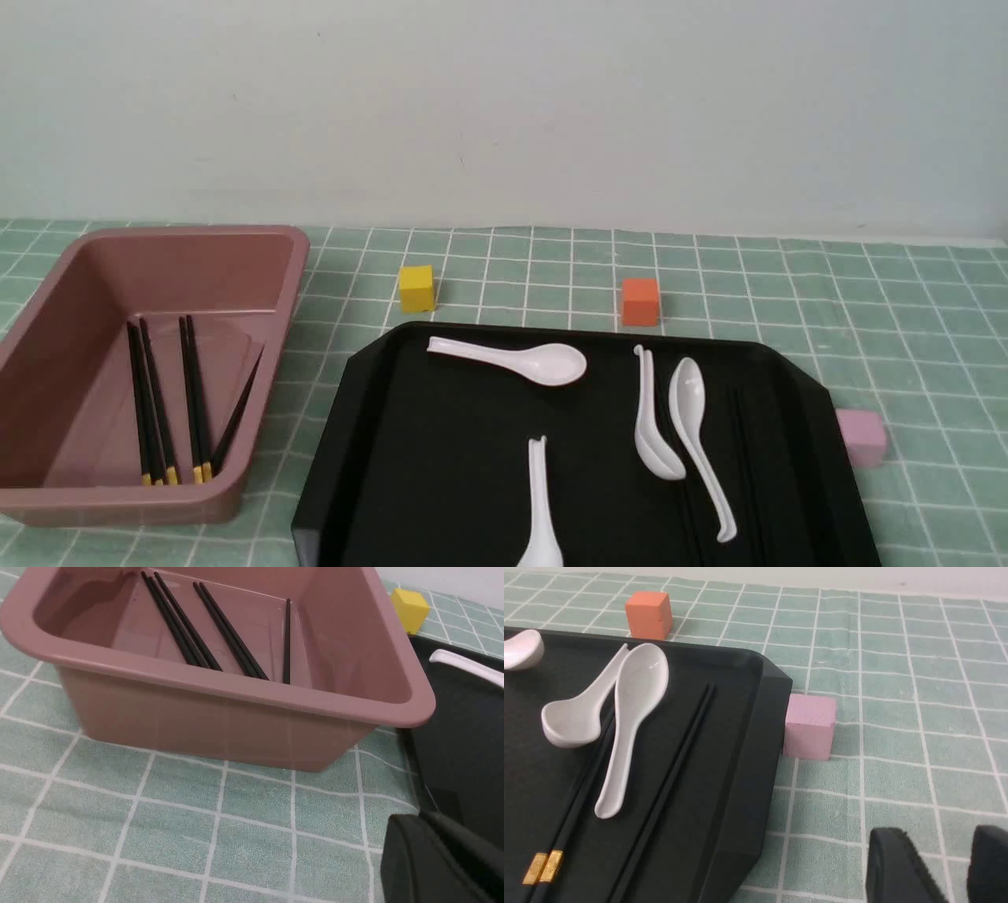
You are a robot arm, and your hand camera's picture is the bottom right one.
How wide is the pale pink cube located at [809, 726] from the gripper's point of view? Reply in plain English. 0.034 m, roughly.
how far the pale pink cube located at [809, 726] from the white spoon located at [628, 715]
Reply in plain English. Approximately 0.133 m.
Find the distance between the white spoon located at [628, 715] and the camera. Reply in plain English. 0.332 m or so.
